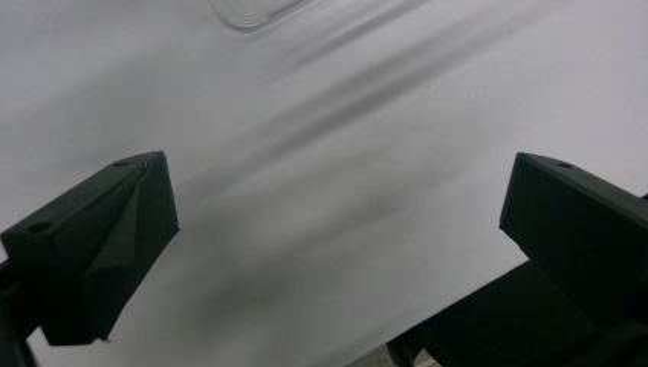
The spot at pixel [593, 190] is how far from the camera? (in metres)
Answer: approximately 0.069 meters
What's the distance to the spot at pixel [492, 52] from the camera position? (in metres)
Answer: approximately 0.114 meters
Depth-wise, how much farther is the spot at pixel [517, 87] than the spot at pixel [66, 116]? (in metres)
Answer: approximately 0.022 meters
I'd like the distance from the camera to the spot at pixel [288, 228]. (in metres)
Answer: approximately 0.115 meters
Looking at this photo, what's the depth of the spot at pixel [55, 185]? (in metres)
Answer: approximately 0.099 meters
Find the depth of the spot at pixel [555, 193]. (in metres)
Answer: approximately 0.076 meters
